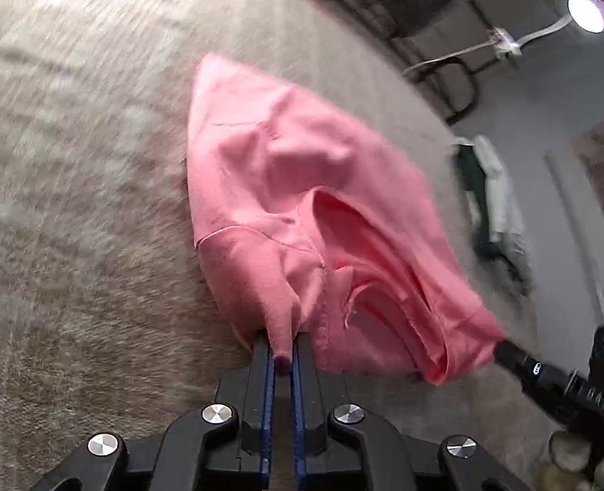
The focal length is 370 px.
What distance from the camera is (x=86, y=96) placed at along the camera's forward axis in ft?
0.542

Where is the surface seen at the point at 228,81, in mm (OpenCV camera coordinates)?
(-49, -113, 230)

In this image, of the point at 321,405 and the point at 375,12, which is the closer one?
the point at 321,405

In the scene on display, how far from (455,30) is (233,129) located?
1652 millimetres

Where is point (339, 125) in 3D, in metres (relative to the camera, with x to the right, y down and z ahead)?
(0.027, -0.085, 0.251)

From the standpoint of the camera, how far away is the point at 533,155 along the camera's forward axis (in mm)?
1264

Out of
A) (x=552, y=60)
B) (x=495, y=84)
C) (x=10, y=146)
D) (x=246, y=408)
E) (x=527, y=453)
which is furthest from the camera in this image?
(x=495, y=84)

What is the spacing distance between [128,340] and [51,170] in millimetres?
88

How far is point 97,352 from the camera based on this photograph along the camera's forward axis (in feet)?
0.427

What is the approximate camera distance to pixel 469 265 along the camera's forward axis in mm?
440

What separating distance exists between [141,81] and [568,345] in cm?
134.8

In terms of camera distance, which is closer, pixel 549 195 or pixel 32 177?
pixel 32 177

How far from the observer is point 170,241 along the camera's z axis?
0.567 feet

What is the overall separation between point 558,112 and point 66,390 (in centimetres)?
172.2

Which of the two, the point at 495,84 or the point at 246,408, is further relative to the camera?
the point at 495,84

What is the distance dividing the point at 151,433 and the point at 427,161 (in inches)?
17.62

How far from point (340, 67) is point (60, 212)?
35.5 cm

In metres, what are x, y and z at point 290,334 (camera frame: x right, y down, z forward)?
(-0.004, 0.029, 0.116)

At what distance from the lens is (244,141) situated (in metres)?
0.192

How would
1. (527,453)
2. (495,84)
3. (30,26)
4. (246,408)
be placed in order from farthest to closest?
(495,84) → (527,453) → (30,26) → (246,408)

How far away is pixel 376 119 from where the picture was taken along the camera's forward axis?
15.61 inches

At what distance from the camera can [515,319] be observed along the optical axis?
55.8cm

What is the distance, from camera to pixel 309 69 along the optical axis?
0.338 metres
